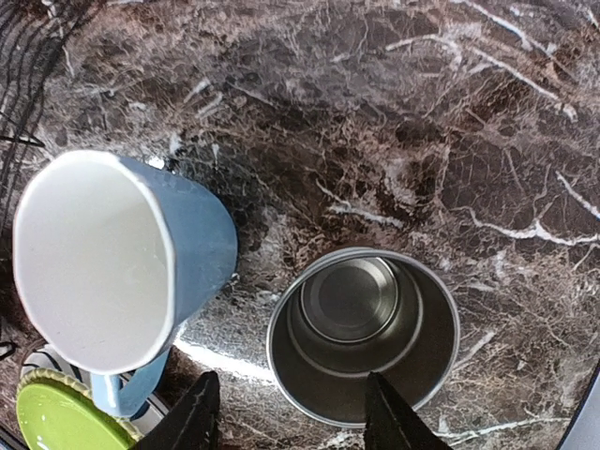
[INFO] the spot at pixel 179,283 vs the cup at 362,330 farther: cup at 362,330
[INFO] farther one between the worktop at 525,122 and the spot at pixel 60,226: worktop at 525,122
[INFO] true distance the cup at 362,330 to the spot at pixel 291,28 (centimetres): 21.0
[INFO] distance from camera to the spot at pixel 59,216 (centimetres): 11.2
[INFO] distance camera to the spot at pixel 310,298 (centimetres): 20.0
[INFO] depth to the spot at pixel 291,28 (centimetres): 19.6
